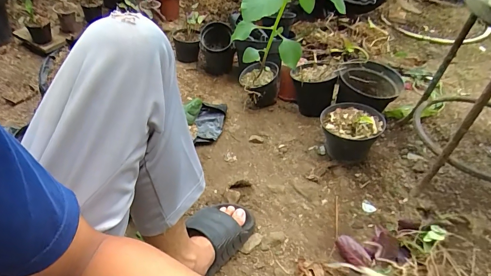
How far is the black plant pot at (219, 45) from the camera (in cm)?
126.4
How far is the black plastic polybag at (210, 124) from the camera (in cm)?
100.7
